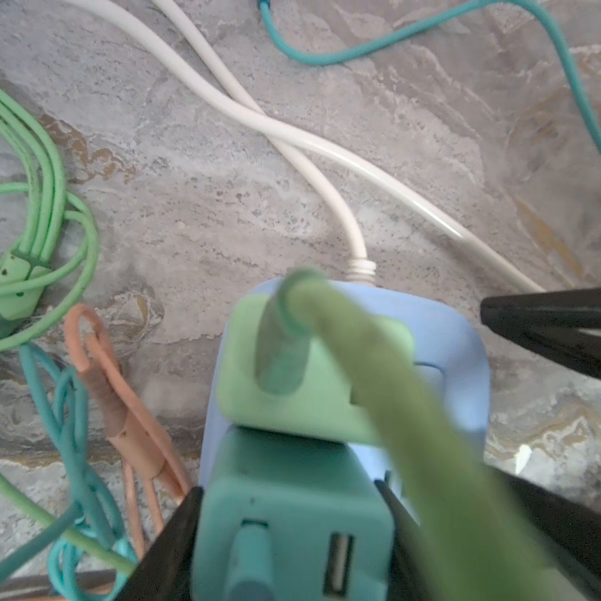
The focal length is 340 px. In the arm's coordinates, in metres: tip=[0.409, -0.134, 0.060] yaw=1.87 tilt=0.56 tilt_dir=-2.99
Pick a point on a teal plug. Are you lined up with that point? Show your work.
Teal plug: pixel (284, 524)
Where the gripper would land: (283, 502)
Error right in the picture ≈ -0.003 m
Error up in the picture ≈ 0.008 m (measured in the arm's xy plane; from this camera angle, the point appears below the landing spot)
Picture right, in the arm's axes = (cos(yaw), sin(yaw)) = (cos(1.87), sin(1.87)) = (-0.295, 0.956)
Picture up, in the arm's axes = (-sin(yaw), cos(yaw)) = (-0.956, -0.295)
Move = error right × picture right + error up × picture up = -0.003 × (-0.295, 0.956) + 0.008 × (-0.956, -0.295) = (-0.007, -0.005) m
New position = tip + move = (0.409, -0.134) + (-0.007, -0.005) = (0.402, -0.139) m
Distance to move = √((-0.007)² + (-0.005)²) = 0.009 m
Lined up (within 0.02 m)? 0.009 < 0.02, so yes
